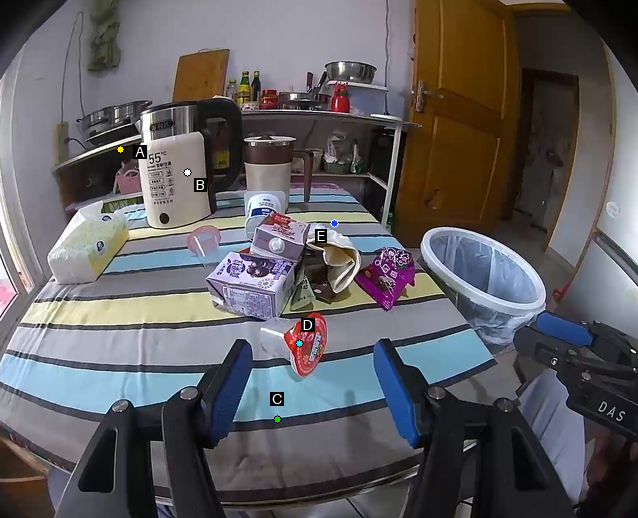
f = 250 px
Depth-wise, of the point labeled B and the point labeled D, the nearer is the point labeled D.
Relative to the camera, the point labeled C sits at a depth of 140 mm.
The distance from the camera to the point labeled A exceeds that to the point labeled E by 459 mm.
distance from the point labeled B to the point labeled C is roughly 385 mm
